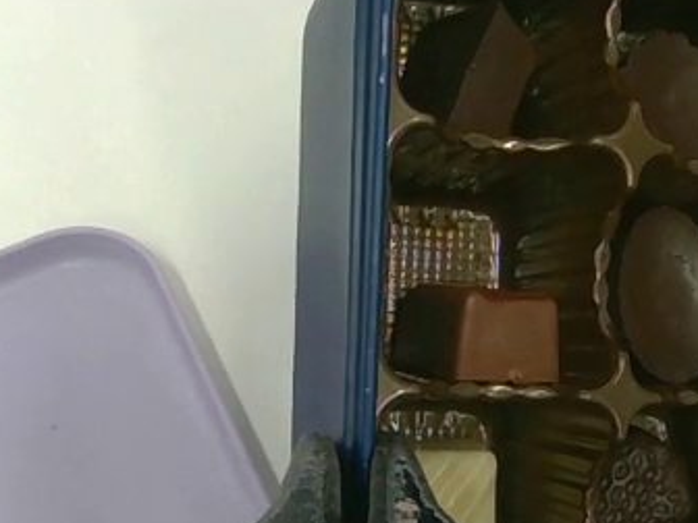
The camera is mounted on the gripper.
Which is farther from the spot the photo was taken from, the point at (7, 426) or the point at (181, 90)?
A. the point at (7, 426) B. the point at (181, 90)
B
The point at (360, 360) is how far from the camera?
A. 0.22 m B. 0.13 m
B
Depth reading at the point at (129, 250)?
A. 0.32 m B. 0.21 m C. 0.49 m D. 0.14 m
A
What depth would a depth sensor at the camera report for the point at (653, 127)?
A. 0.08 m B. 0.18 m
B
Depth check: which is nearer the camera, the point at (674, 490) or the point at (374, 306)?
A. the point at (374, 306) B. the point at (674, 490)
A
